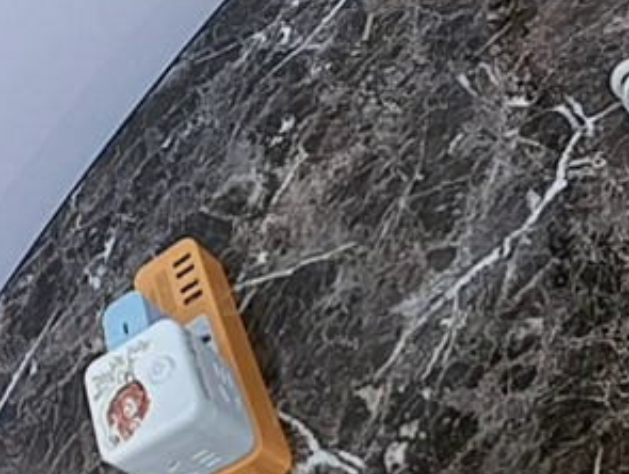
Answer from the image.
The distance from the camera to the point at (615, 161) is 37.6 centimeters.
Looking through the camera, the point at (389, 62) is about 50.1 centimeters away.
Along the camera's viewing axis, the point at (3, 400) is 49.6 centimeters out.
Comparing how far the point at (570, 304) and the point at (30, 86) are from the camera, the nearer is the point at (570, 304).
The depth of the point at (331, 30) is 55.1 centimeters.
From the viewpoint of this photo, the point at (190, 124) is 56.4 centimeters away.
